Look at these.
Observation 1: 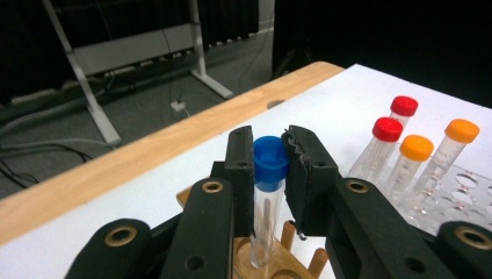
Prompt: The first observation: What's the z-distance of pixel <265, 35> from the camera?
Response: 2.69 metres.

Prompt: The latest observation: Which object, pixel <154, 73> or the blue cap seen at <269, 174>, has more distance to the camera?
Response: Pixel <154, 73>.

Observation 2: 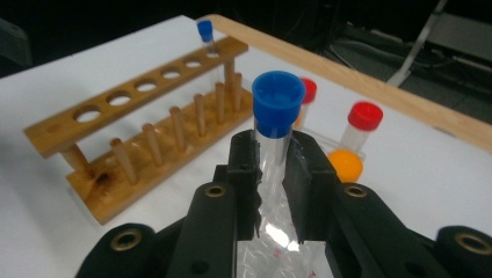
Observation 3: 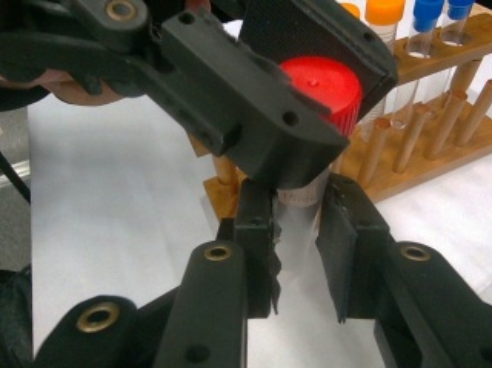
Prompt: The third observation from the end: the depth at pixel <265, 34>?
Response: 2.70 metres.

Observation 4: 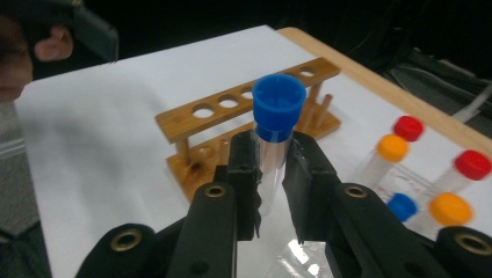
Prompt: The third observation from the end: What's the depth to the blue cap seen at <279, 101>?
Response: 0.07 metres.

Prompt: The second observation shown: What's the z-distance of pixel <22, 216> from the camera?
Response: 0.24 metres.

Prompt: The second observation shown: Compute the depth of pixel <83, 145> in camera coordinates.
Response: 0.30 metres.

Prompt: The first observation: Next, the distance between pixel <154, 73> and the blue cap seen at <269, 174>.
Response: 2.09 metres.

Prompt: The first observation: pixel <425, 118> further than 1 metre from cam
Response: Nope.

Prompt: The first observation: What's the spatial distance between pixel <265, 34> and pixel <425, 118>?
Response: 2.53 metres.

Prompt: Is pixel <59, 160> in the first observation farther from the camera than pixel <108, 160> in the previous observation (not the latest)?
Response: Yep.

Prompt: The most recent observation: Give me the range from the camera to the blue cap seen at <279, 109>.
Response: 0.07 metres.

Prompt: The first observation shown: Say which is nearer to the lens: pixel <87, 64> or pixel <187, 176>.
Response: Pixel <187, 176>.

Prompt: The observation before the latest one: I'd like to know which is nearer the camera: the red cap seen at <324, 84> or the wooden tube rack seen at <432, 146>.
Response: The red cap.

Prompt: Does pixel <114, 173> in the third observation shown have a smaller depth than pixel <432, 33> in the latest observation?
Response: Yep.

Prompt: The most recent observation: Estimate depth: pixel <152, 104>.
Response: 0.38 metres.

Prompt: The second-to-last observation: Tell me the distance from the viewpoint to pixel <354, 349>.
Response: 0.19 metres.

